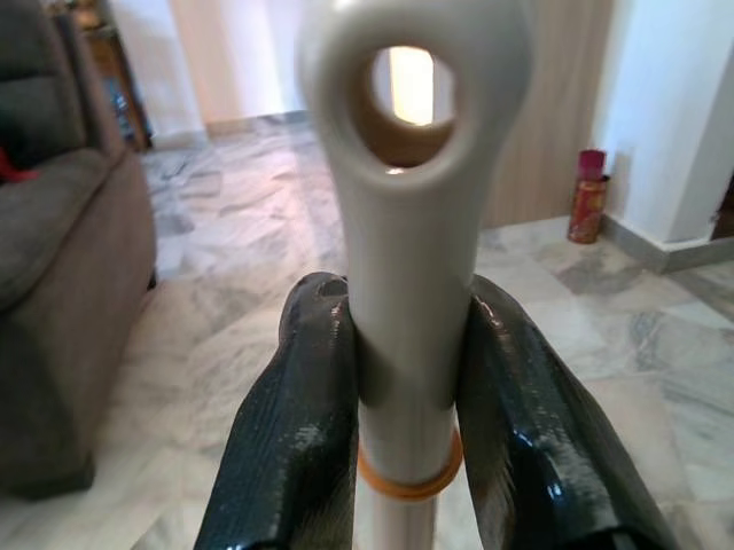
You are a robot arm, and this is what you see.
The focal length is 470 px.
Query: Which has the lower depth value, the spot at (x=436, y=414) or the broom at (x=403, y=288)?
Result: The broom at (x=403, y=288)
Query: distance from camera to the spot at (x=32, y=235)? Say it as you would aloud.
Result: Eighty-six centimetres
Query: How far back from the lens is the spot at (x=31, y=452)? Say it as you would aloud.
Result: Eighty-seven centimetres
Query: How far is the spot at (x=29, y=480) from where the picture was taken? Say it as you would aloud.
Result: Ninety centimetres
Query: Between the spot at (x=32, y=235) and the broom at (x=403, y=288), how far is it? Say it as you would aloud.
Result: One hundred one centimetres
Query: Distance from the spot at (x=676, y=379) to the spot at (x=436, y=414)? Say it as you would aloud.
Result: One hundred twenty-three centimetres
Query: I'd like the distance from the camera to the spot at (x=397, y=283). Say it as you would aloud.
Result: Seven centimetres
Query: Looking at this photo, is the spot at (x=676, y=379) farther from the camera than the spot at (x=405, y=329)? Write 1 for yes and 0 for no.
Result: 1
